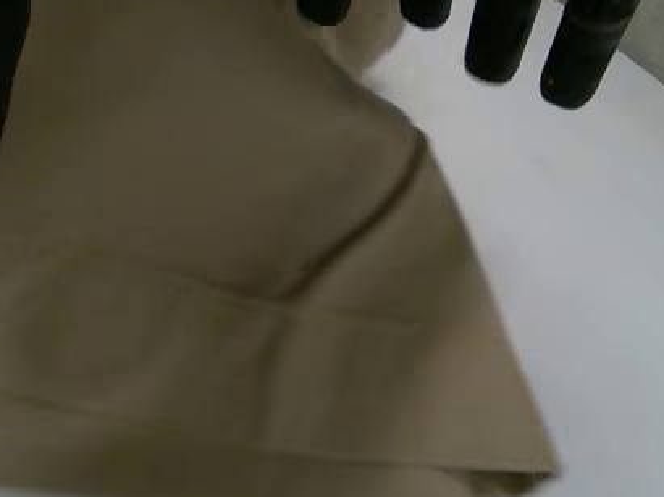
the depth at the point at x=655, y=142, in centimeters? Maybe 50 centimeters.
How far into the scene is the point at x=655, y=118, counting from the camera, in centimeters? Roughly 54 centimeters.
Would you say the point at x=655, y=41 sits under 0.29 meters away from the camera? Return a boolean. False
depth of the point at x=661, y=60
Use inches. Looks like 24 inches.
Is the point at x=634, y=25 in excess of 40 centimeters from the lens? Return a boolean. True
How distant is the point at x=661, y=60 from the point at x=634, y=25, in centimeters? I'd say 4 centimeters.
